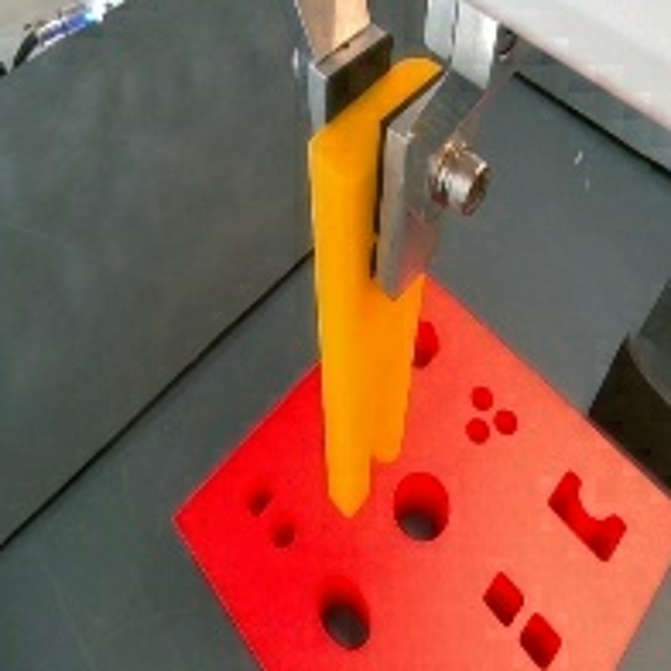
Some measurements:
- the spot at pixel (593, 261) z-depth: 481 mm
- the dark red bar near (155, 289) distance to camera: no dark red bar in view
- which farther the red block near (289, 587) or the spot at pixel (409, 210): the red block near (289, 587)
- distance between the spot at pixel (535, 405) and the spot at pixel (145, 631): 288 mm
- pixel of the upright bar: (357, 313)
